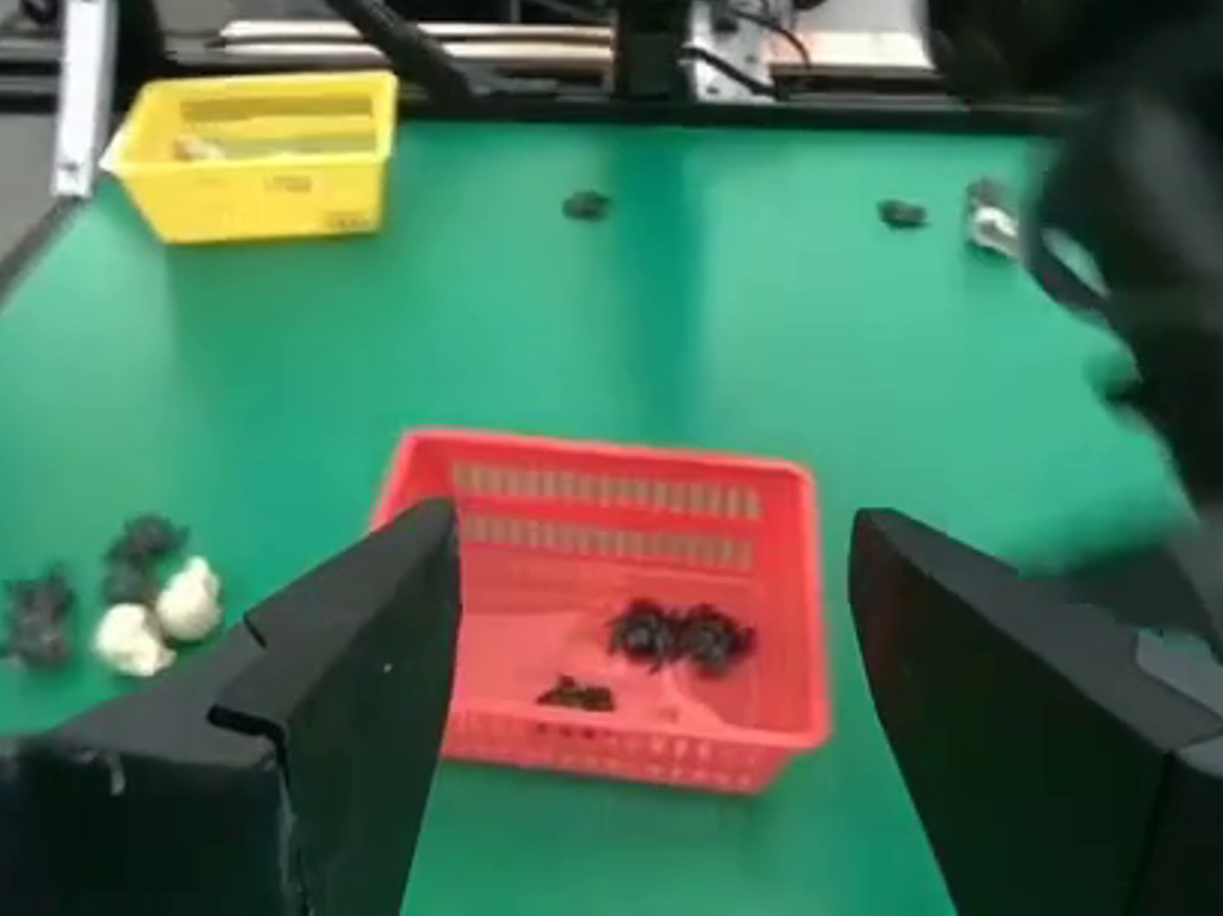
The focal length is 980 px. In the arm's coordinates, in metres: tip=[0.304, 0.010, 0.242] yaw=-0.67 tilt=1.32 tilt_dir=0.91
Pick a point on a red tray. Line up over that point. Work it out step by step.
Red tray: pixel (623, 512)
Going straight down, the gripper lands: below the image
Gap right in the image ≈ 0.005 m
Gap up in the image ≈ 0.202 m
Image right, in the arm's axes = (cos(yaw), sin(yaw)) = (cos(-0.67), sin(-0.67)) = (0.784, -0.621)
Image up, in the arm's axes = (-sin(yaw), cos(yaw)) = (0.621, 0.784)
Move = gap right * image right + gap up * image up = 0.005 * (0.784, -0.621) + 0.202 * (0.621, 0.784) = (0.129, 0.155) m
Goal = tip + move = (0.304, 0.010) + (0.129, 0.155) = (0.433, 0.165) m
Distance to move = sqrt(0.129^2 + 0.155^2) = 0.202 m
Already lined up (within 0.02 m)? 0.202 >= 0.02, so no
